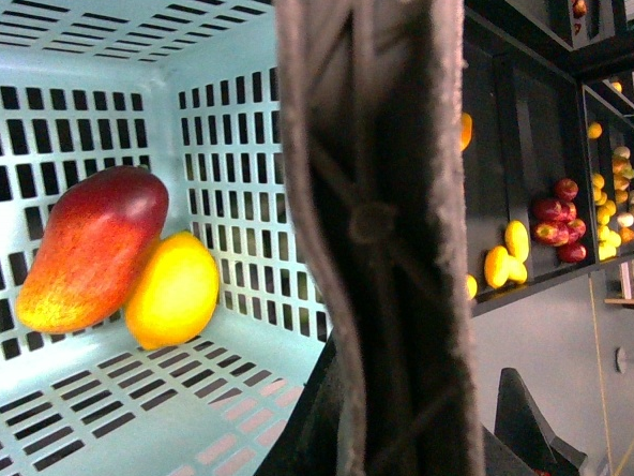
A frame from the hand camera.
glossy yellow lemon pixel	(x=171, y=291)
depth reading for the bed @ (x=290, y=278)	not found
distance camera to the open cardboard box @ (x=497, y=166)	can't see any open cardboard box
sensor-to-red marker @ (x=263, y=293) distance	not in this picture
point (x=38, y=469) to point (x=109, y=339) straight line	104 millimeters
depth at the mango @ (x=92, y=251)	242 millimeters
